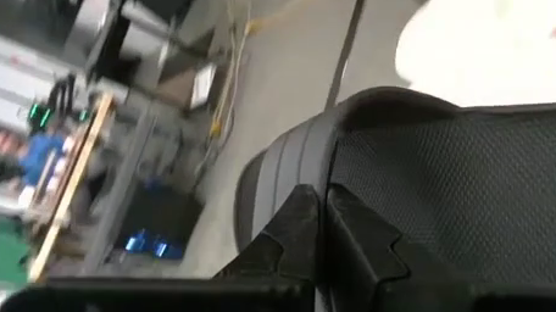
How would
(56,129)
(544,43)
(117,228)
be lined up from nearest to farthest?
(544,43) → (117,228) → (56,129)

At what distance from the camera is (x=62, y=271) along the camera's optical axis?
228.7 centimetres

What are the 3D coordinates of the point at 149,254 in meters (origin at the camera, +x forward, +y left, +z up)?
(2.310, 0.743, -0.564)

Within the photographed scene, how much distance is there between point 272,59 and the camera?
2413mm

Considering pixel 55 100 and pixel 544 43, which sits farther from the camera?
pixel 55 100

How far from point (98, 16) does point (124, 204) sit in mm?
1373

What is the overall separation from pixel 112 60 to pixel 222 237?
135.5 centimetres

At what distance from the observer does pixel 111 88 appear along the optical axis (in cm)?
272.5

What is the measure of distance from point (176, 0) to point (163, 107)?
1.290 meters

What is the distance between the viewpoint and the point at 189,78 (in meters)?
3.021

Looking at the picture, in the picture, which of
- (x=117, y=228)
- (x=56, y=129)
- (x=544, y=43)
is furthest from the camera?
(x=56, y=129)

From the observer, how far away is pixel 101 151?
247.8 centimetres

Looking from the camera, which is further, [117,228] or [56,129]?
[56,129]

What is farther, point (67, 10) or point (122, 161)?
point (67, 10)

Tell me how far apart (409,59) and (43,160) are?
261.9 centimetres

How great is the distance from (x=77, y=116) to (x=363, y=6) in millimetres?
1836

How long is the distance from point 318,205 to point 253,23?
292.8 cm

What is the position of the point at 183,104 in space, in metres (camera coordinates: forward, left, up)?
(2.910, 0.698, 0.384)

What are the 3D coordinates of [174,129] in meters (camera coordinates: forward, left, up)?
(2.540, 0.662, 0.170)

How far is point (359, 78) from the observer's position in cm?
173.5

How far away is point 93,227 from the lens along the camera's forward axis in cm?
242.5

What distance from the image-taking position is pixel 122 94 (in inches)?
106.81

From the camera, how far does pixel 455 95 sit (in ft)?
1.041
